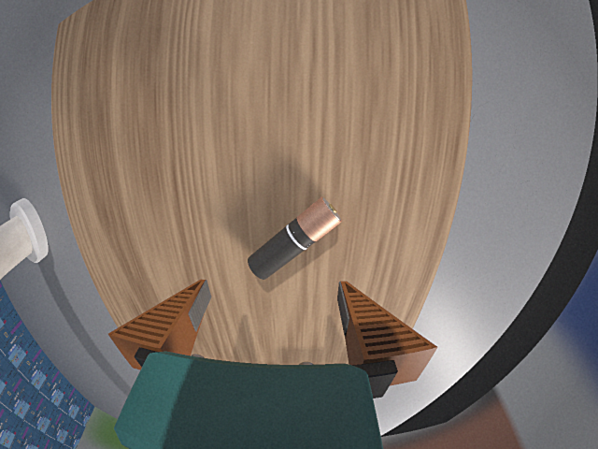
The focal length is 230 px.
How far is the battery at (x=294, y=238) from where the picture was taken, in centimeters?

14.9 cm, roughly.

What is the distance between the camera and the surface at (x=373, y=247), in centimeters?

Depth: 17.6 cm.

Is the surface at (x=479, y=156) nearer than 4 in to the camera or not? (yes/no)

No.

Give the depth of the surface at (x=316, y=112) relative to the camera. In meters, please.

Depth: 0.135 m.

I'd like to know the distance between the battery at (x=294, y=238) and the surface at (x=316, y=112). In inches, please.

Approximately 3.2 in.

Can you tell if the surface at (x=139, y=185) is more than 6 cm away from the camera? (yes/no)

Yes.

